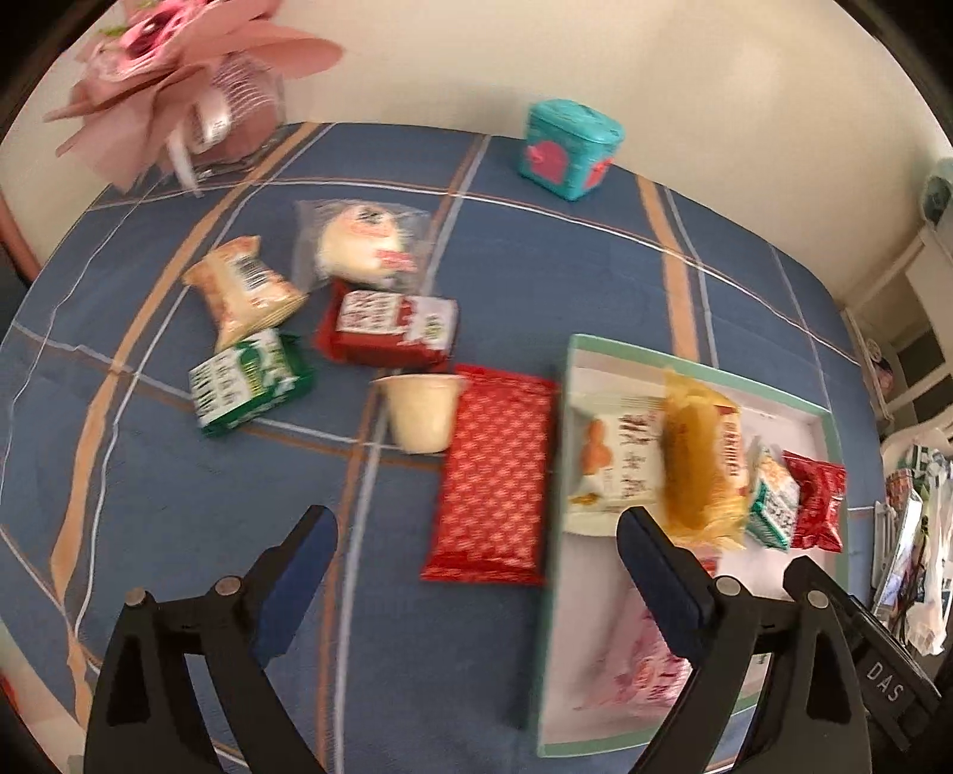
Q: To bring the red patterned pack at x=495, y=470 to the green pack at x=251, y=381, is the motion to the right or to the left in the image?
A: left
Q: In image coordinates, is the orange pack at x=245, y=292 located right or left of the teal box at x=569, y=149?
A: left
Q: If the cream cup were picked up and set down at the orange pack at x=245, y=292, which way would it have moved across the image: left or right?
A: left
